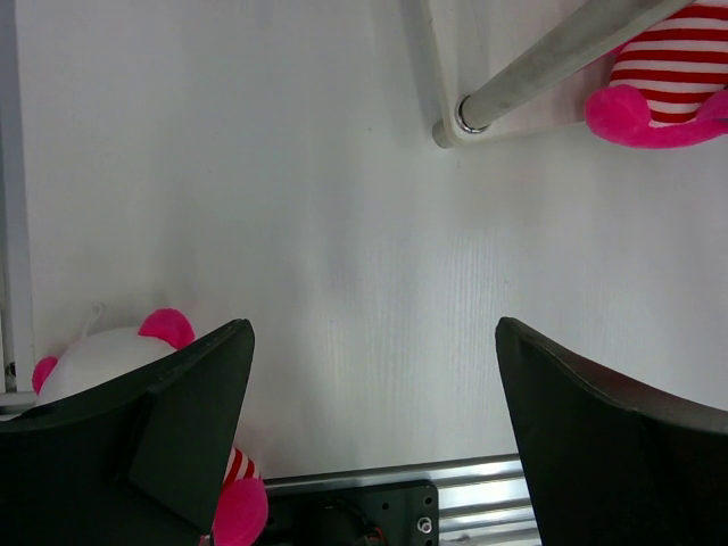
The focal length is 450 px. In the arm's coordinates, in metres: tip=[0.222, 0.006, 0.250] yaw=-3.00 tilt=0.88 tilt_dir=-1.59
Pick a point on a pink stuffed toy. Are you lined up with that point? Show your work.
Pink stuffed toy: pixel (99, 357)
Going straight down, the gripper lands at: (322, 295)
Error right in the picture ~ -0.149 m
Error up in the picture ~ -0.035 m
Picture right, in the arm's axes = (cos(yaw), sin(yaw)) = (cos(-3.00), sin(-3.00)) = (-0.990, -0.141)
Picture up, in the arm's axes = (-sin(yaw), cos(yaw)) = (0.141, -0.990)
Move = error right * picture right + error up * picture up = -0.149 * (-0.990, -0.141) + (-0.035) * (0.141, -0.990) = (0.143, 0.056) m
Target = tip + move = (0.222, 0.006) + (0.143, 0.056) = (0.365, 0.062) m
Distance to move = sqrt(0.143**2 + 0.056**2) = 0.154 m
Lined up (within 0.02 m)? 0.154 >= 0.02, so no
